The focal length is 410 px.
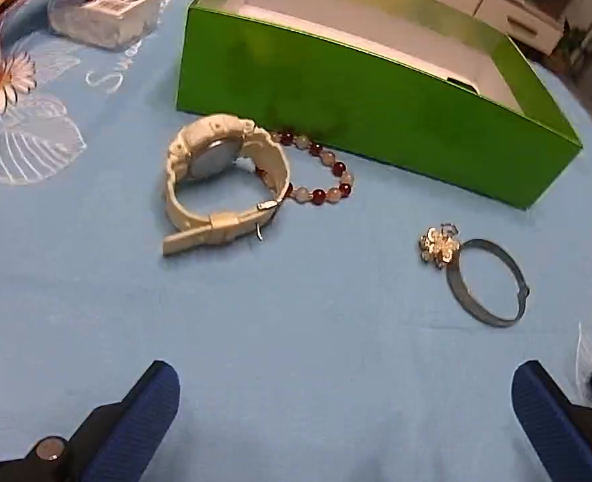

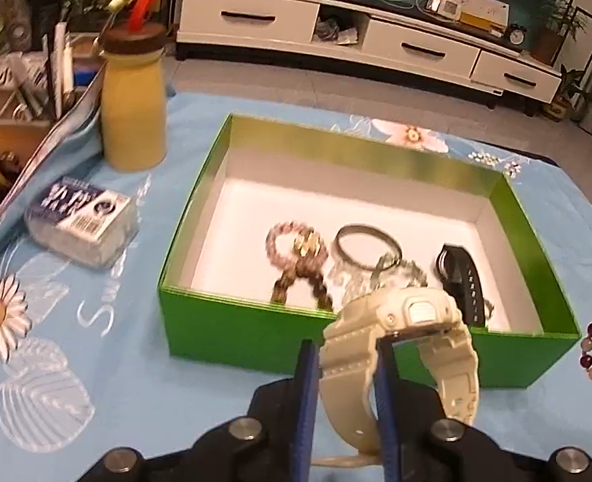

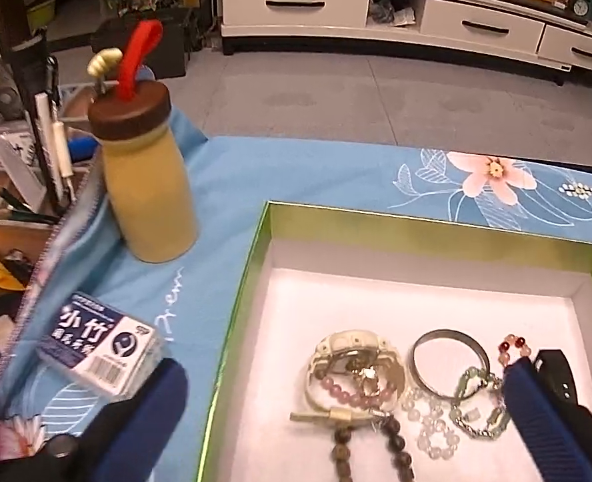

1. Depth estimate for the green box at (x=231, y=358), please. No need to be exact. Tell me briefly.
22 cm or so.
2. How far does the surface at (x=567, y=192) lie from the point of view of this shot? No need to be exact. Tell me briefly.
41 cm or so.
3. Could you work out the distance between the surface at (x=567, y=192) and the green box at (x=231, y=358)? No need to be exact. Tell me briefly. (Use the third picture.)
Close to 43 cm.
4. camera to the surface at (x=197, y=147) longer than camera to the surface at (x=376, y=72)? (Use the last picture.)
No
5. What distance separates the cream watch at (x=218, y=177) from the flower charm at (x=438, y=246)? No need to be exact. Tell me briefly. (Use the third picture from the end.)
About 13 cm, straight-line.
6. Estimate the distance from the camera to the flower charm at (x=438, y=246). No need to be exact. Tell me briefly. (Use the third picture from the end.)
Close to 22 cm.
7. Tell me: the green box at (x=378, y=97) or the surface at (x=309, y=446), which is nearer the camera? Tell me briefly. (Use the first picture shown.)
Should be the surface at (x=309, y=446).
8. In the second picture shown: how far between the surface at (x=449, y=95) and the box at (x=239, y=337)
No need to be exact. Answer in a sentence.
I'd say 211 cm.
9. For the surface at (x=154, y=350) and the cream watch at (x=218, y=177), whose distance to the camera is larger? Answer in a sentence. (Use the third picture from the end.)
The cream watch at (x=218, y=177) sits farther back.
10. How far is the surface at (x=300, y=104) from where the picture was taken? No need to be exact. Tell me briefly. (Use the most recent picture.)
Somewhere near 139 cm.
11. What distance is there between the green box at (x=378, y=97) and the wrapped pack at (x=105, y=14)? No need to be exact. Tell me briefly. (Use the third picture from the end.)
Just about 22 cm.
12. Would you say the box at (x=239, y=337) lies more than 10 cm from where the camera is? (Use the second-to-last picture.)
Yes
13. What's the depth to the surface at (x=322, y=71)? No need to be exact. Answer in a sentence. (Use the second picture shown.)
Its depth is about 185 cm.
